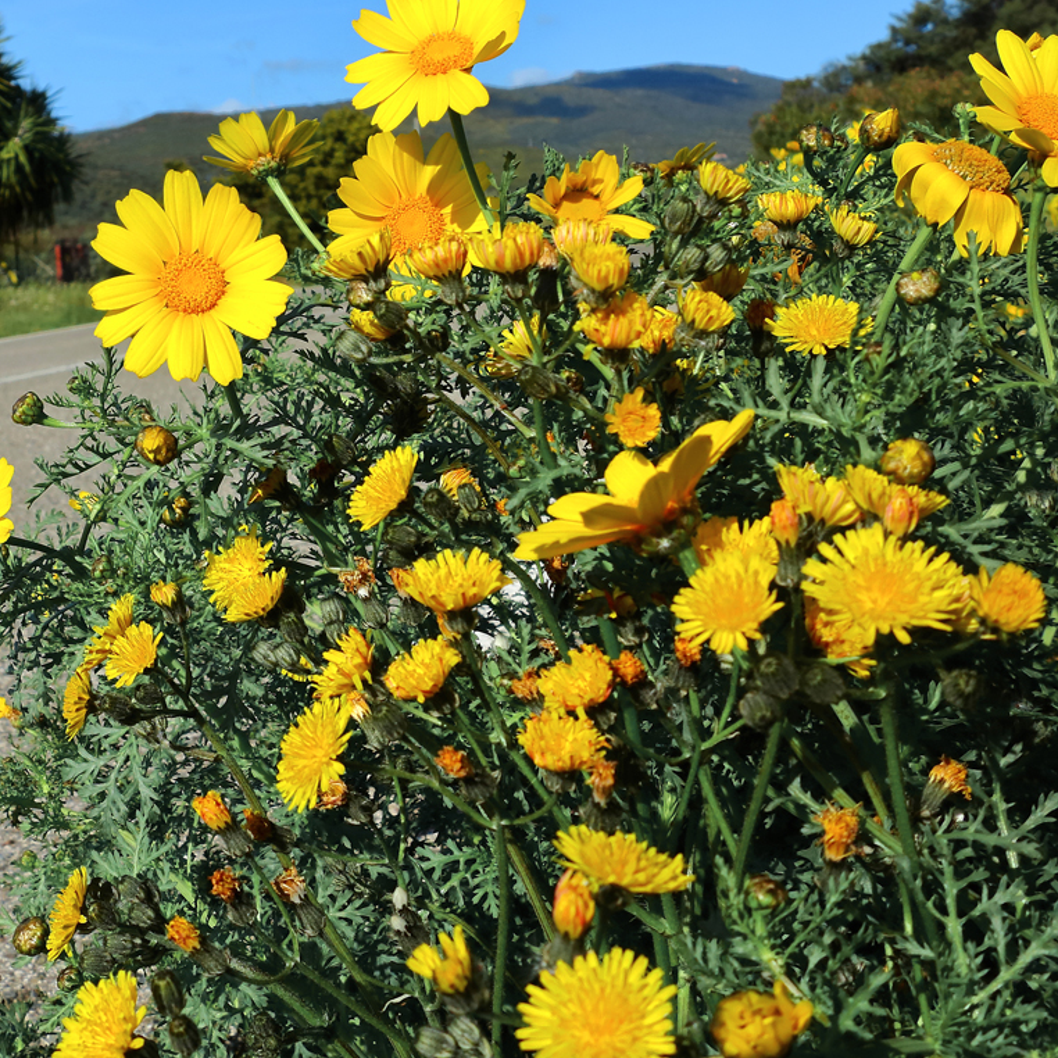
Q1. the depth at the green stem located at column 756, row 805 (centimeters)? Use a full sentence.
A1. Seen from the camera, the green stem located at column 756, row 805 lies at a depth of 34.3 cm.

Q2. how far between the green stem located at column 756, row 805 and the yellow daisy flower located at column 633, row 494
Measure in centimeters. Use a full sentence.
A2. The green stem located at column 756, row 805 and the yellow daisy flower located at column 633, row 494 are 8.0 cm apart.

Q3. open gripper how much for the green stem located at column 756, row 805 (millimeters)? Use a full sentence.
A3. Edge to edge, the green stem located at column 756, row 805 spans 4 mm.

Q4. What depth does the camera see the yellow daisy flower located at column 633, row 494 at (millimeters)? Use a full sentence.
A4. Along the camera's viewing axis, the yellow daisy flower located at column 633, row 494 is 345 mm out.

